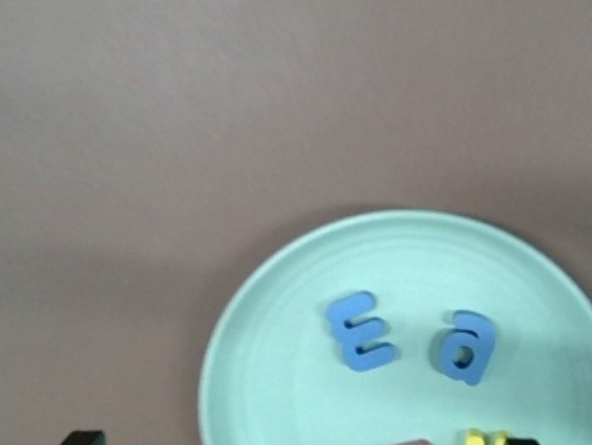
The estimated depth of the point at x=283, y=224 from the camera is 33.7 cm.
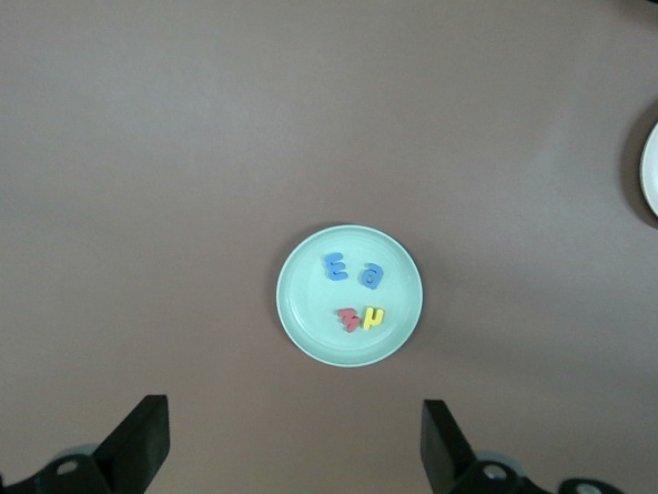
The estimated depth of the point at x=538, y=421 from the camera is 64.8 cm.
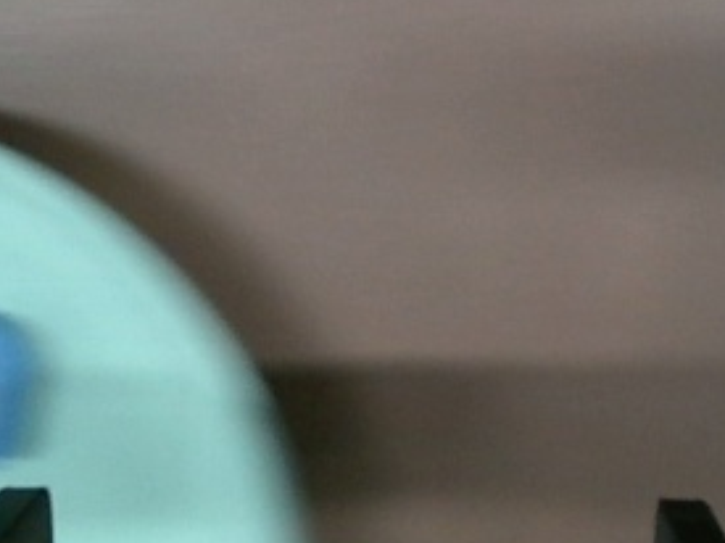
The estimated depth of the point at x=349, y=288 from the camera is 23.0 cm.
